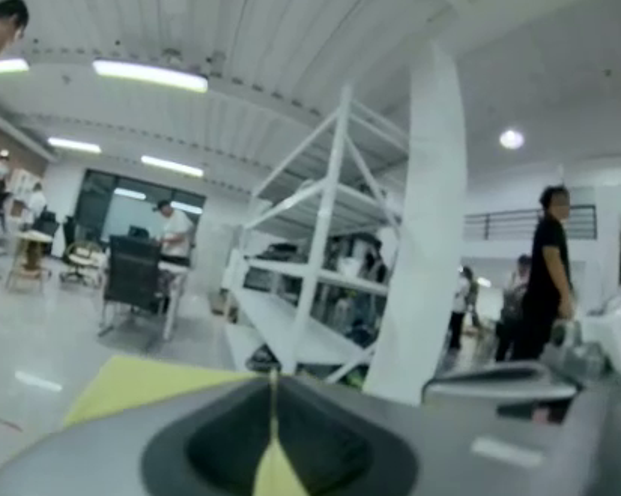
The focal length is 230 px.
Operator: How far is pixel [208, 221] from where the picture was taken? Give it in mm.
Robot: 5181 mm.
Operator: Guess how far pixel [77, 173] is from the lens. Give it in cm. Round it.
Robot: 341 cm.
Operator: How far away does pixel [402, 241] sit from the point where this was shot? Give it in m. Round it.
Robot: 1.14 m.
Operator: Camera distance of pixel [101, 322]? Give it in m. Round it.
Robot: 1.64 m.
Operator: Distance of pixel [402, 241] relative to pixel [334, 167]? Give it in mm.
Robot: 492 mm.
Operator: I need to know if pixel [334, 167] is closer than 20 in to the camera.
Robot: No.
